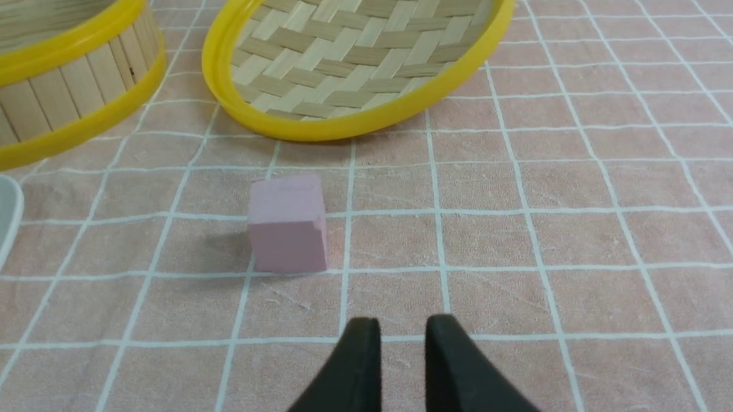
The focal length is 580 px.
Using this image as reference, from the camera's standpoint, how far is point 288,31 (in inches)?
17.73

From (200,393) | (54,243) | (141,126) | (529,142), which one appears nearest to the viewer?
(200,393)

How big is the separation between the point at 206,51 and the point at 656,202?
1.042ft

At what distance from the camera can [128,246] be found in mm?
309

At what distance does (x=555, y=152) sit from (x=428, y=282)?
13.1 cm

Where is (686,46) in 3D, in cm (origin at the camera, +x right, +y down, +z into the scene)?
(24.8, -12.4, 44.9)

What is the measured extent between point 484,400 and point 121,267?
259 millimetres

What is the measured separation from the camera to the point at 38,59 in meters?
0.345

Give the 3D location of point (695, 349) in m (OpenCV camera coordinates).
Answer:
(0.142, 0.062, 0.248)

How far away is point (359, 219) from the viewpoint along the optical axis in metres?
0.316

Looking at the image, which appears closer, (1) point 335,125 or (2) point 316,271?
(2) point 316,271

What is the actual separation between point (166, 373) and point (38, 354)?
6.1cm

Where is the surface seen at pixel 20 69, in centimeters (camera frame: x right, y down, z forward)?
(-19.9, -7.9, 34.1)

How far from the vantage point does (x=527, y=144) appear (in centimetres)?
36.0

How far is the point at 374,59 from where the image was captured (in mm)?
408

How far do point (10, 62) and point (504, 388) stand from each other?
35.3cm

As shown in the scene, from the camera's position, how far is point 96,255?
0.306 metres

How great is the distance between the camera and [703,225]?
0.303 meters

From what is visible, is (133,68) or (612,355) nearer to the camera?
(612,355)

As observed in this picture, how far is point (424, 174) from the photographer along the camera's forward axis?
34.2cm

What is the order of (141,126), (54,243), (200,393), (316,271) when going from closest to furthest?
(200,393) < (316,271) < (54,243) < (141,126)

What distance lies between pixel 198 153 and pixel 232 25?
0.139 meters

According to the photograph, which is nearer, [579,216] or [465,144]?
[579,216]
